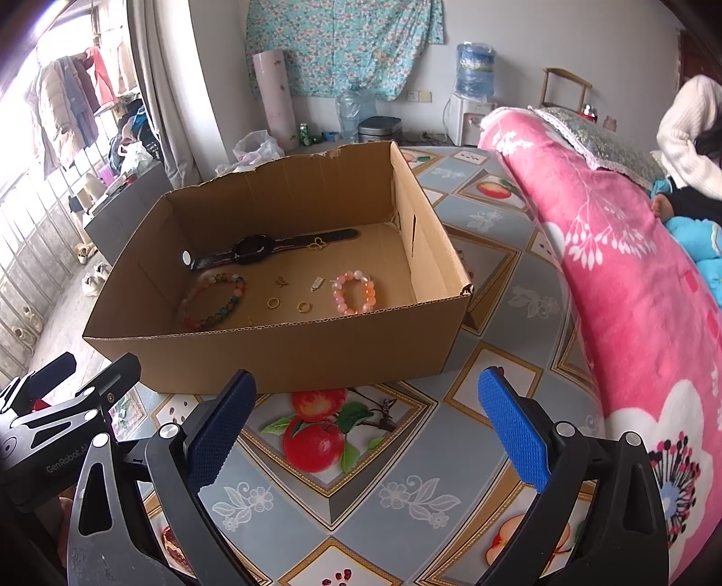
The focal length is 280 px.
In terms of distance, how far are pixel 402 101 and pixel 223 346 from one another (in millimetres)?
2000

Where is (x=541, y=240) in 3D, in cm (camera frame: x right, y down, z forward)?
(21.6, -7.0, 29.4)

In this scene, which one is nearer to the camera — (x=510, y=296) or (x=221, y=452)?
(x=221, y=452)

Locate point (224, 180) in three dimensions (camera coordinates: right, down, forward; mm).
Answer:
(-162, -130, 260)

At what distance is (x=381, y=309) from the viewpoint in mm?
254

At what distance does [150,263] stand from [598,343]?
497mm

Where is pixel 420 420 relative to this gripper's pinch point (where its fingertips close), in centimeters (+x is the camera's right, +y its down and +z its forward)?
(3.7, 5.6, 5.9)

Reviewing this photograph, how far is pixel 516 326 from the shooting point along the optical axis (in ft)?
0.729

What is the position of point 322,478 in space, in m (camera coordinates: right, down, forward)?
(-0.034, 0.131, 0.166)

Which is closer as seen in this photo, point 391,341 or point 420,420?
point 391,341

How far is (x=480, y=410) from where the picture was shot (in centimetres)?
18.4

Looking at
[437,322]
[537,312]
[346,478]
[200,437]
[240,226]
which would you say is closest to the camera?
[200,437]

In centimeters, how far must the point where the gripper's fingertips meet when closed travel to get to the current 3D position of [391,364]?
5.1

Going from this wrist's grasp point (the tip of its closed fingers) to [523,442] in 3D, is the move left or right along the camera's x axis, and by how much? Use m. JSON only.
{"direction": "right", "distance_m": 0.045}

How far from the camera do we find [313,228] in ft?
1.071

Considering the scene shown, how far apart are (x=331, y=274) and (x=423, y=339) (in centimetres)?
15.7

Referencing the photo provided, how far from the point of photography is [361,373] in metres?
0.185

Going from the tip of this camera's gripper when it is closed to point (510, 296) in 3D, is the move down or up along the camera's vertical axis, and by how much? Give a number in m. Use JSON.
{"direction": "up", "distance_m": 0.036}

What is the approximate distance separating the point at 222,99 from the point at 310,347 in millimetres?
1877

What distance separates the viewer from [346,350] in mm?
154

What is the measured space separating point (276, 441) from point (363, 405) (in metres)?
0.075

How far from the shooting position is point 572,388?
179 mm

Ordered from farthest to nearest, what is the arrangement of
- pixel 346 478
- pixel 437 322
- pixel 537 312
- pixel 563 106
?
pixel 563 106
pixel 537 312
pixel 346 478
pixel 437 322

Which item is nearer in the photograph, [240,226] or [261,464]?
[261,464]

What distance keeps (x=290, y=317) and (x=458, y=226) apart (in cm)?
22.2

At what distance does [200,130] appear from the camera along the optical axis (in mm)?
1265

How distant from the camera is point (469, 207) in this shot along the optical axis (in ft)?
1.127
